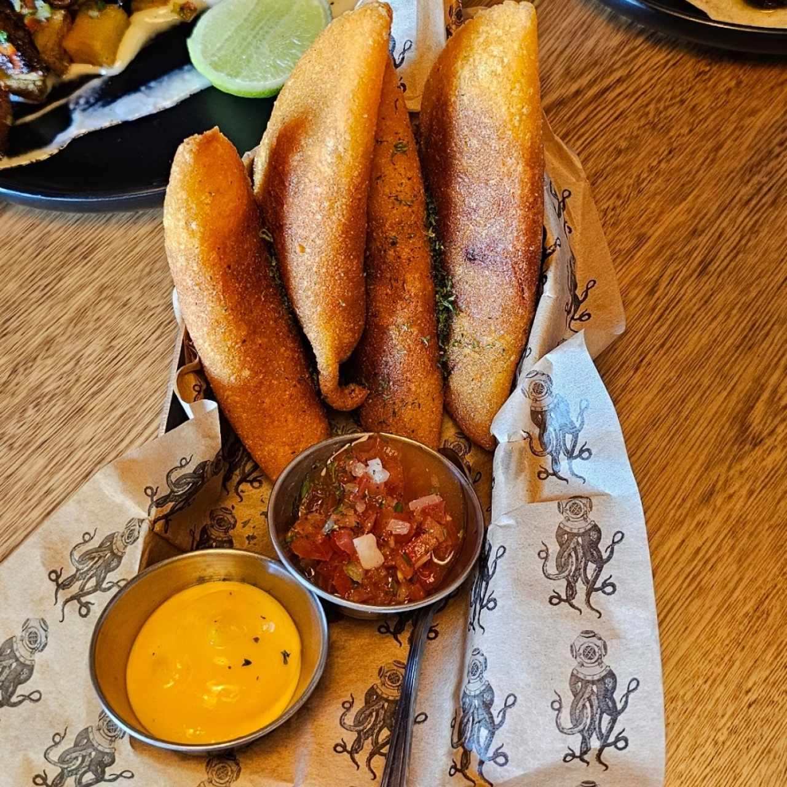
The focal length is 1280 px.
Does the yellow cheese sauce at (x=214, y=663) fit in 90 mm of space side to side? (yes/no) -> Yes.
